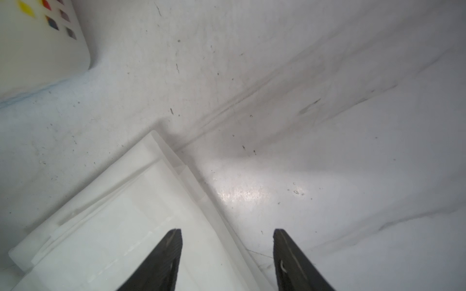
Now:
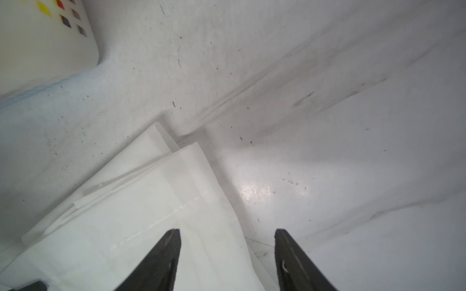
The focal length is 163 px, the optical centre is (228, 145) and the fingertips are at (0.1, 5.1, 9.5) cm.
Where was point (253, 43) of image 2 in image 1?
[257, 47]
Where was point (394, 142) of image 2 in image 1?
[403, 152]
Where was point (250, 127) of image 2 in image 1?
[253, 135]
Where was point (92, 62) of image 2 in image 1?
[83, 67]
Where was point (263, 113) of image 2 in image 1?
[267, 121]
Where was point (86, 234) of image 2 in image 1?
[78, 250]
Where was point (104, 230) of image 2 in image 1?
[97, 246]
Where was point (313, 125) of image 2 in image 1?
[320, 133]
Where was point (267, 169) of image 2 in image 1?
[270, 179]
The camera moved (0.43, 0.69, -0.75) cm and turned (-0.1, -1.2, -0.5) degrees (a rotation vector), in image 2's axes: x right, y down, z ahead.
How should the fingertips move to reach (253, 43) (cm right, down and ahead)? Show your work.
Match in image 1: (257, 47)
Lens distortion: small
Corrected for the turn = (257, 47) rotated by (0.1, 1.2, 0.5) degrees = (261, 46)
Parallax in x = 261 - 253 = 8 px, too small to triangulate
Estimated depth ≈ 12.3 cm
Right of the camera ≈ 1.9 cm
Down from the camera ≈ -7.2 cm
Offset = (right, down, depth) - fingertips = (1.9, -7.2, 12.3) - (0.1, 5.1, 9.5) = (1.8, -12.3, 2.8) cm
Between the fingers? no
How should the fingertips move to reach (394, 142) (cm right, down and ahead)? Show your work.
Match in image 1: (403, 152)
Lens distortion: small
Corrected for the turn = (403, 152) rotated by (0.1, 1.2, 0.5) degrees = (410, 153)
Parallax in x = 410 - 394 = 16 px
Pixels from centre = 410 - 228 = 182 px
Depth = (focal length · move right - pixels from centre · move ahead) / parallax = (163 · 0.43 - 182 · (-0.75)) / 16 = (70.09 - (-136.5)) / 16 = 206.59 / 16 = 12.9 cm
Right of the camera = (x - centre x) · depth / focal length = (394 - 228) · 12.9 / 163 = 13.1 cm
Down from the camera = (y - centre y) · depth / focal length = (142 - 145) · 12.9 / 163 = -0.2 cm
Offset = (right, down, depth) - fingertips = (13.1, -0.2, 12.9) - (0.1, 5.1, 9.5) = (13.0, -5.3, 3.4) cm
Between the fingers? no
